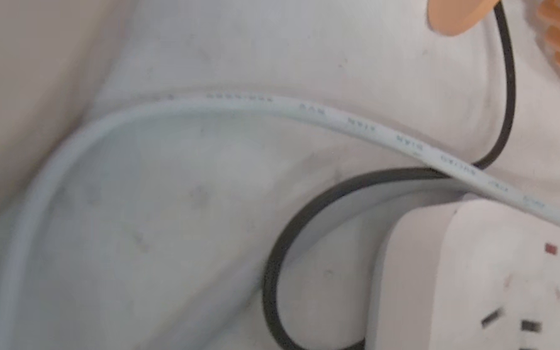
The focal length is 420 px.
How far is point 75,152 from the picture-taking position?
0.085m

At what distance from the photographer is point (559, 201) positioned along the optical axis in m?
0.158

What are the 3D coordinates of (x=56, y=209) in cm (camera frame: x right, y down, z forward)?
(-3.8, 0.7, 8.6)

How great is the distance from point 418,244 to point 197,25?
6.6 centimetres

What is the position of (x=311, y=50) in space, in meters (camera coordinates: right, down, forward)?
(0.009, -0.029, 0.116)

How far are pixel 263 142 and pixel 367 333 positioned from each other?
52 mm

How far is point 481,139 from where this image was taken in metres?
0.140

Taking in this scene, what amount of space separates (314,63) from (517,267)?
0.235 feet

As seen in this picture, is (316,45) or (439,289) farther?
(316,45)

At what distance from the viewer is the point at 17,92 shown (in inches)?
2.81

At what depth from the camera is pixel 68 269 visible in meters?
0.086

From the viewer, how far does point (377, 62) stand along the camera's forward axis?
125 mm

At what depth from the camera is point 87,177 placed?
89mm

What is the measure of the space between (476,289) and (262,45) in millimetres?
74

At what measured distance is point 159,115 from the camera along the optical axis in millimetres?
95

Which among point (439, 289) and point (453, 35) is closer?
point (439, 289)
